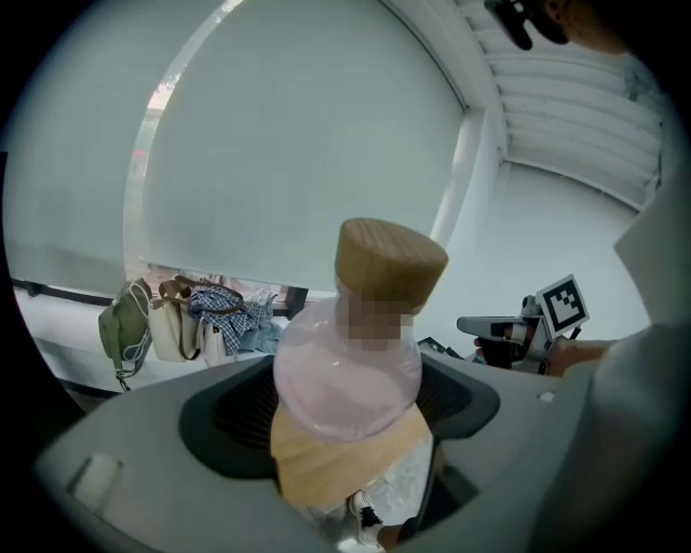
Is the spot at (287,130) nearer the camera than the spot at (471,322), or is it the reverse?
spot at (471,322)

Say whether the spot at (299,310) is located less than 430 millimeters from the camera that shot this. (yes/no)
no

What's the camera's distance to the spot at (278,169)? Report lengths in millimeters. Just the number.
562

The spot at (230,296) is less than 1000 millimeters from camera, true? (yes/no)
yes

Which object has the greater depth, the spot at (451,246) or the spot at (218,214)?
spot at (451,246)

